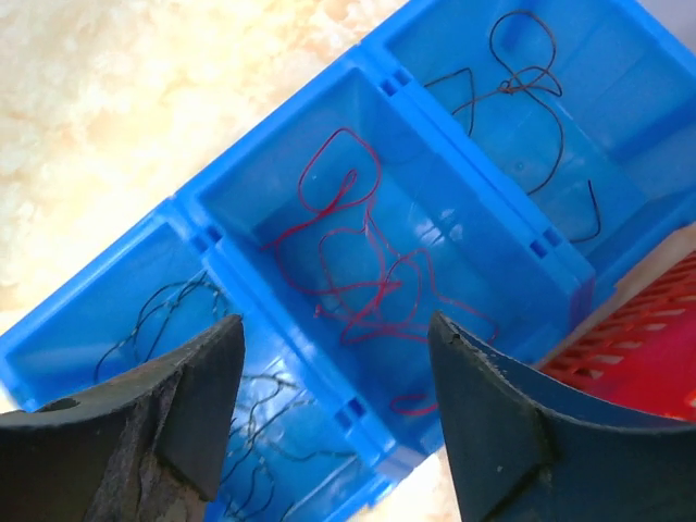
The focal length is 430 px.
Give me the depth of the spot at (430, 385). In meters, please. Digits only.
0.348
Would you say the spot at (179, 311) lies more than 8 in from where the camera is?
yes
